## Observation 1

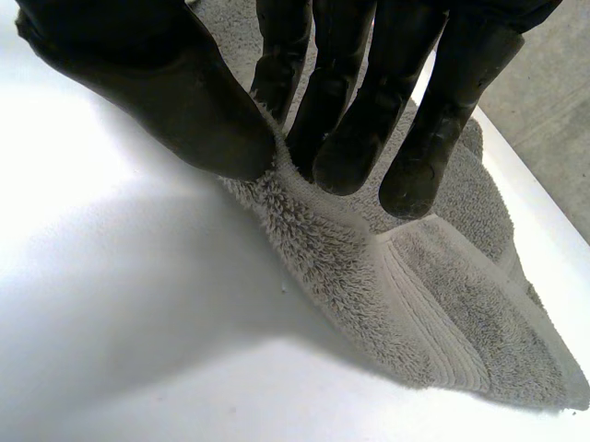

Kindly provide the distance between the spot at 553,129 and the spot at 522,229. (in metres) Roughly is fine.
0.25
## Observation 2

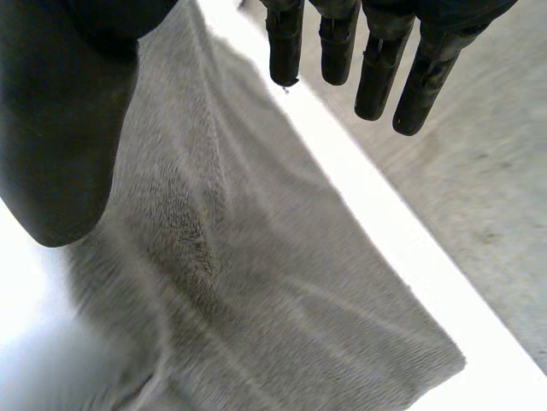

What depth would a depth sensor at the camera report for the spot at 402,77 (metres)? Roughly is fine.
0.63
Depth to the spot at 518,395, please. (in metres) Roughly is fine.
0.45
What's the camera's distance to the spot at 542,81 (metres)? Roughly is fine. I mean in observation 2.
0.51
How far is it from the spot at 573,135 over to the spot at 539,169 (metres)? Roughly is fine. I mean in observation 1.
0.07
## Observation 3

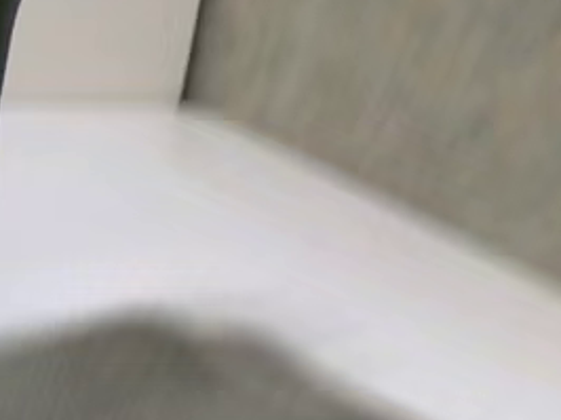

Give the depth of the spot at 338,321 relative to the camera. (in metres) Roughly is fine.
0.52
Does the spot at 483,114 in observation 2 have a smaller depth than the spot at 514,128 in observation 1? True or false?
True.
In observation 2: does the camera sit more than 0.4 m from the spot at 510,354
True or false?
True.
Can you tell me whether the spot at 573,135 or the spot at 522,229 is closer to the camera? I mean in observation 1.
spot at 522,229
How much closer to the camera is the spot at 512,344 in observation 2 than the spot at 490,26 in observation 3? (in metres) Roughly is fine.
0.14
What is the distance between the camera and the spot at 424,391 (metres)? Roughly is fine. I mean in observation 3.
0.46
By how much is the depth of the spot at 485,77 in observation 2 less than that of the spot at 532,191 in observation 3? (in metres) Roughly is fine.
0.11
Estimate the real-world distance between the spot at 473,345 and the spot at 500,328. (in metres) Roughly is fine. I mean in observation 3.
0.04
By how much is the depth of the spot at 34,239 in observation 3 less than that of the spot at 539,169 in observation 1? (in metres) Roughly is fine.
0.09
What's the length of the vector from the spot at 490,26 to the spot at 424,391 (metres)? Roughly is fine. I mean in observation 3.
0.35
